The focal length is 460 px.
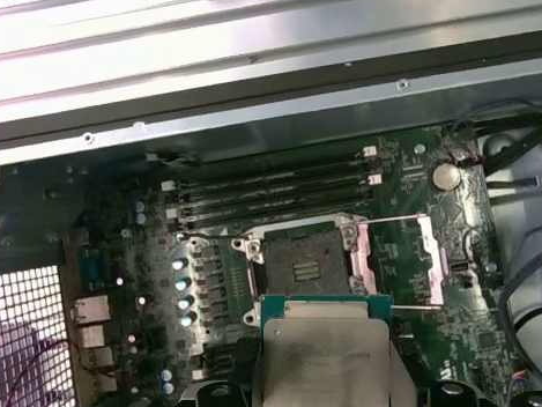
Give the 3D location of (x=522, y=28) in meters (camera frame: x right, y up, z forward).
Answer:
(0.200, 0.139, 0.344)

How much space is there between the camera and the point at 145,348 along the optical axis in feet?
1.13

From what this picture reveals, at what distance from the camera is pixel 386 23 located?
360 millimetres

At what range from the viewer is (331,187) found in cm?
33.9

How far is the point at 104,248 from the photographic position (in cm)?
35.3

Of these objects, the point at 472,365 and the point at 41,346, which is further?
the point at 472,365

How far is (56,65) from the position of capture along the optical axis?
38.0cm

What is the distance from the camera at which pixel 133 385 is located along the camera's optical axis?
1.112 feet

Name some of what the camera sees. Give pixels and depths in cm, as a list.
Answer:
- cpu cover (364, 248): 32.9 cm
- green motherboard (457, 331): 33.1 cm

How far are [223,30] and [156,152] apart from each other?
5.20 inches

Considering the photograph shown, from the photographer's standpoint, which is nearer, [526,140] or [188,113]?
[188,113]

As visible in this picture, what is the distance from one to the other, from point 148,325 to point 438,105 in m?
0.26

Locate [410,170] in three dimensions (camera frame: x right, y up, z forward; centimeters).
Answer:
(10.5, 2.5, 33.7)

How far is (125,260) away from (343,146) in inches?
7.25

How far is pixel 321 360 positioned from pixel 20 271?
0.671 feet

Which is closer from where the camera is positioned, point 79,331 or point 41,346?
point 41,346

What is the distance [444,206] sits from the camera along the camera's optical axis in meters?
0.33

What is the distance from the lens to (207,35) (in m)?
0.37
